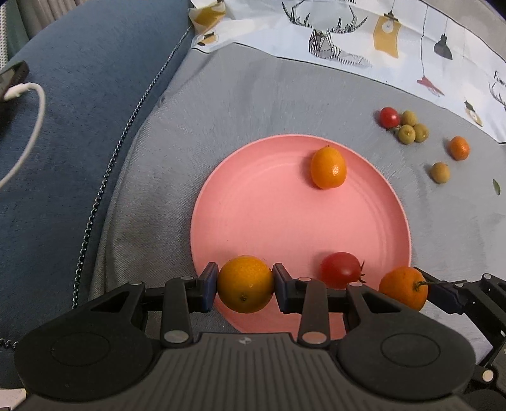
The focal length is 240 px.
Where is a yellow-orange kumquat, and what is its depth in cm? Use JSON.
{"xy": [245, 284], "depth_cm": 11.9}
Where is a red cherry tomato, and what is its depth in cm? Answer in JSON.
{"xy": [340, 269], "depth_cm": 16.9}
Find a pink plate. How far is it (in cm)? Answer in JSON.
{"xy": [269, 221], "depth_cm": 20.7}
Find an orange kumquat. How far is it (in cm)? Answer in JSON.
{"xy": [328, 168], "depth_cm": 20.5}
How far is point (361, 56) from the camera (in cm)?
34.0
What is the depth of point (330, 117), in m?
0.273
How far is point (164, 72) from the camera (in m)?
0.276
